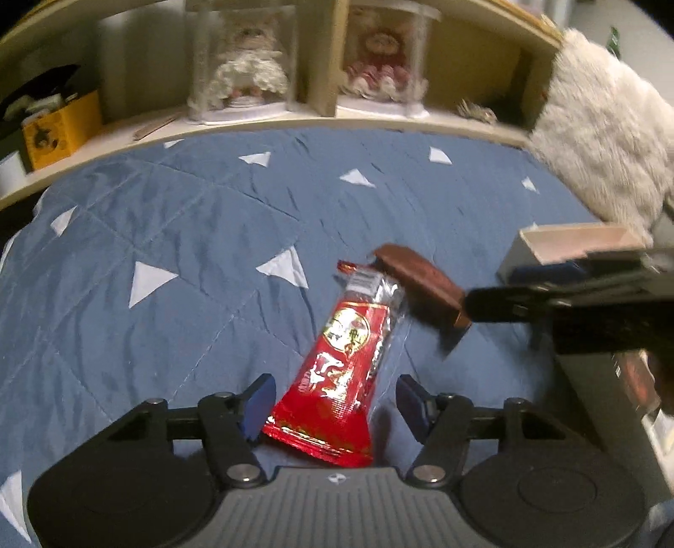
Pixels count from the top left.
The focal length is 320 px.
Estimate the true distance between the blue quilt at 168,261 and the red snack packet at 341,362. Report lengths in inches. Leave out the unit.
5.7
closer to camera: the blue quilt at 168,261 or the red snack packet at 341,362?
red snack packet
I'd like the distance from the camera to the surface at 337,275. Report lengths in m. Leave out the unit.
0.223
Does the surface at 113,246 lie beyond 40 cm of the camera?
no
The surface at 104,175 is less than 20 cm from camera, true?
no
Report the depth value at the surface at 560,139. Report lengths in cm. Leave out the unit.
40.8
